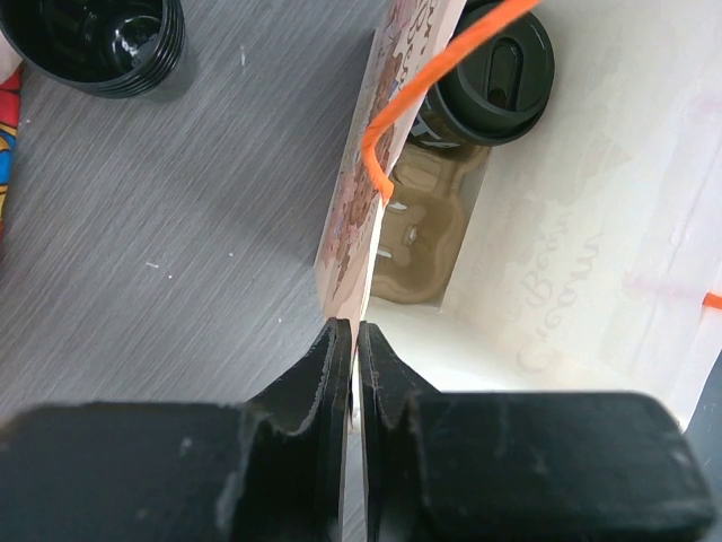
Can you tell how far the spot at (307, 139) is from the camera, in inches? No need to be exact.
15 in from the camera.

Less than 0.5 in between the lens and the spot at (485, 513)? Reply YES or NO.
NO

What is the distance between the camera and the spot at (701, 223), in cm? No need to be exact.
17 cm from the camera.

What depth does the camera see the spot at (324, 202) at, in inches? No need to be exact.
Roughly 15 in from the viewpoint.

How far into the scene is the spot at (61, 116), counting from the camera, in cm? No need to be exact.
Somewhere near 35 cm.

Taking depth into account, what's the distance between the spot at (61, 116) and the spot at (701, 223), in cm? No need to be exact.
That's roughly 43 cm.

